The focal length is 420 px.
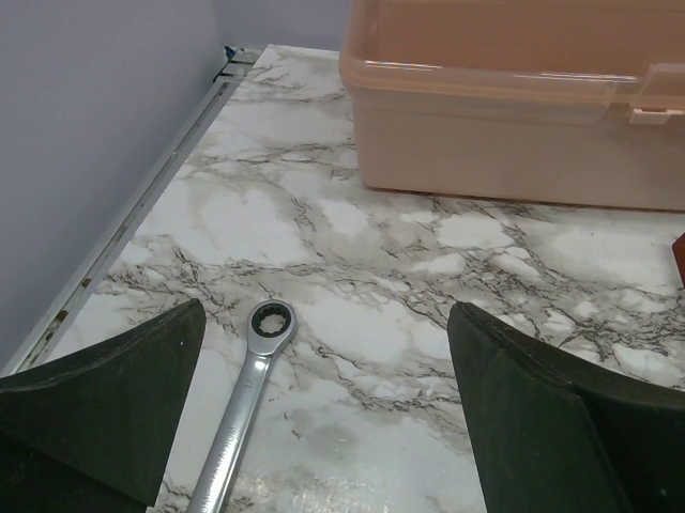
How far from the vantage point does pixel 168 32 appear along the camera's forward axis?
431 millimetres

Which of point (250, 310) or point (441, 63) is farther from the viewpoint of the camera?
point (250, 310)

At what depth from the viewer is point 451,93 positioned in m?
0.261

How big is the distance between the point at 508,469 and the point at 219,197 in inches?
12.52

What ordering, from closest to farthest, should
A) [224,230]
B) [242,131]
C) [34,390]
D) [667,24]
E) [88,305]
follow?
[34,390], [667,24], [88,305], [224,230], [242,131]

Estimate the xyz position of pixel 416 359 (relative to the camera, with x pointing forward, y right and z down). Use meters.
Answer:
(0.271, 0.046, 0.063)

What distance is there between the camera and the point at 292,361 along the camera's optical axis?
0.271 m

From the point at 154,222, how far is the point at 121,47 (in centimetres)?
16.8

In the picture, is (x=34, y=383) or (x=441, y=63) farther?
(x=441, y=63)

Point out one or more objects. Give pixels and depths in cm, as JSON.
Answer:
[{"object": "peach box", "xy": [514, 106], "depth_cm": 26.3}, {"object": "metal wrench", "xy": [247, 394], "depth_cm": 25.7}]

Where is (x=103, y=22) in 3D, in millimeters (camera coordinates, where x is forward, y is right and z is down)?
(348, -204, -201)

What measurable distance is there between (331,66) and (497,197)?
262mm

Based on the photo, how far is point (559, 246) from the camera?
1.062ft

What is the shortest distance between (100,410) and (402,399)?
197mm

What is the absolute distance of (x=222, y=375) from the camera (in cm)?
26.6

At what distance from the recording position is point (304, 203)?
1.163ft

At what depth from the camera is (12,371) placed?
0.290 meters

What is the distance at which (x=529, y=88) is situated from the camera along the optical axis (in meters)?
0.252
